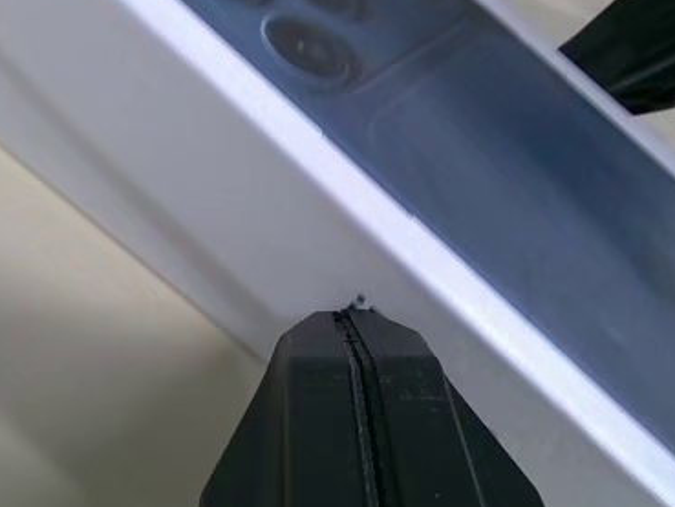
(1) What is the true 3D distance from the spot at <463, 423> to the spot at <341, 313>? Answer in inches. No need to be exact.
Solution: 1
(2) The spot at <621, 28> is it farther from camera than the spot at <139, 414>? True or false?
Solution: True.
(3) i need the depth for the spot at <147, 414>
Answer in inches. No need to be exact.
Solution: 4
